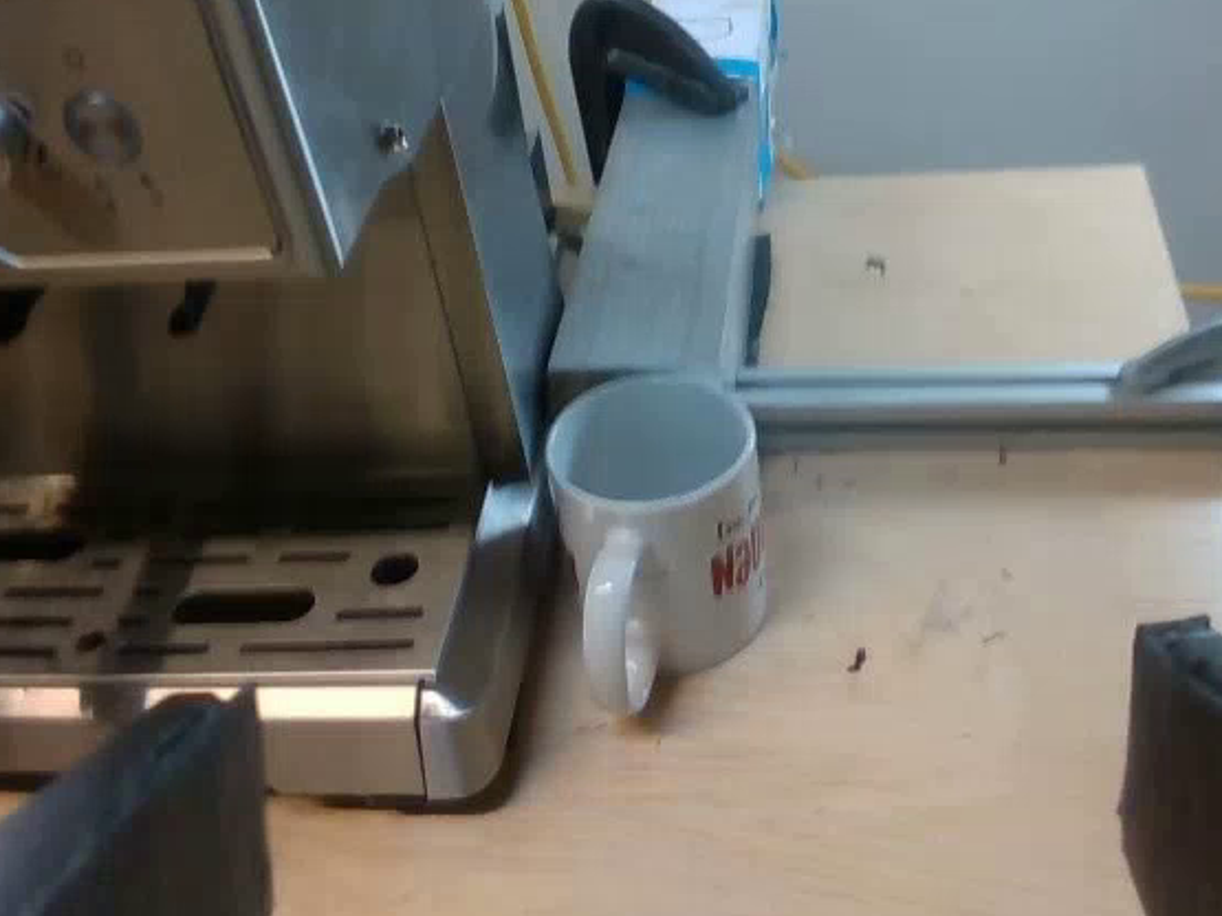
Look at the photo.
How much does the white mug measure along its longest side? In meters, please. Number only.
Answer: 0.121
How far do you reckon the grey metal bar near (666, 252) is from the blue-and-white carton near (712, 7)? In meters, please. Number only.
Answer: 0.300
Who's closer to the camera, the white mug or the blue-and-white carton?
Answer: white mug
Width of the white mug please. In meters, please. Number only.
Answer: 0.076
